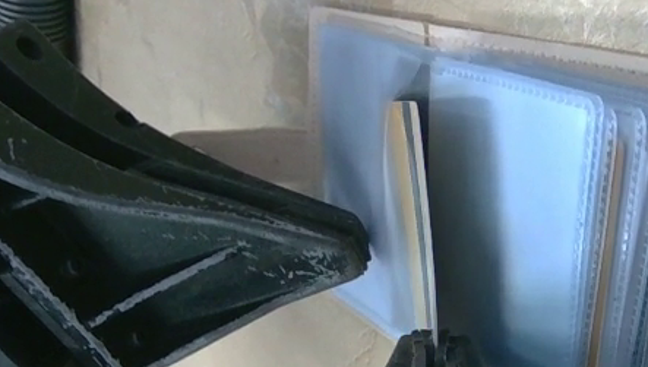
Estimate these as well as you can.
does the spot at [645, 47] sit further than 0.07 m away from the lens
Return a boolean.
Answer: true
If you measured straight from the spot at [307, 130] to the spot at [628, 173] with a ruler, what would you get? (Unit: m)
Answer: Straight line: 0.15 m.
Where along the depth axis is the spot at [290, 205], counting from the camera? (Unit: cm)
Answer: Approximately 20 cm.
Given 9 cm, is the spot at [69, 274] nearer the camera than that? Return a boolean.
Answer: false
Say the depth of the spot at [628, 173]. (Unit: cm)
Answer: 10 cm from the camera.
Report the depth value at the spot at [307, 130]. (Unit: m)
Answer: Approximately 0.24 m.
